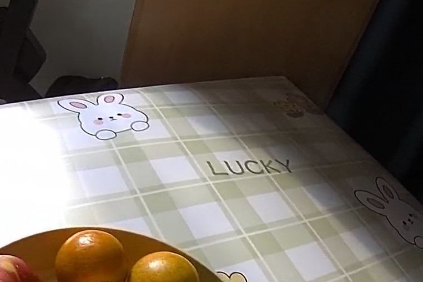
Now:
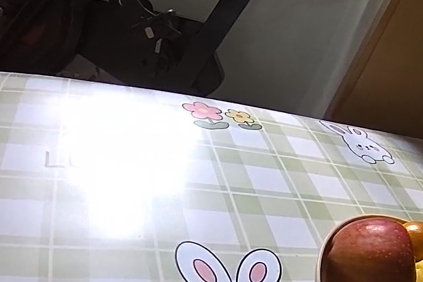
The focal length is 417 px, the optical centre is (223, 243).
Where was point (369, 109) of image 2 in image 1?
[161, 59]
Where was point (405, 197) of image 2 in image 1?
[146, 174]
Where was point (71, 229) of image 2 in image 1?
out of view
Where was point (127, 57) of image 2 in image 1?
out of view
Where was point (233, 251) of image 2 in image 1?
out of view
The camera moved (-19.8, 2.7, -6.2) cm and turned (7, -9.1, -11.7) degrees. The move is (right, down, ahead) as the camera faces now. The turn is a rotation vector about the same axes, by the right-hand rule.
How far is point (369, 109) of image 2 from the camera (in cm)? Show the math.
Match in image 1: (161, 59)
Lens distortion: too large to triangulate
Depth ≈ 64.4 cm
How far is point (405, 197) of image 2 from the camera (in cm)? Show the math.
Match in image 1: (146, 174)
Lens distortion: too large to triangulate
Depth ≈ 41.8 cm
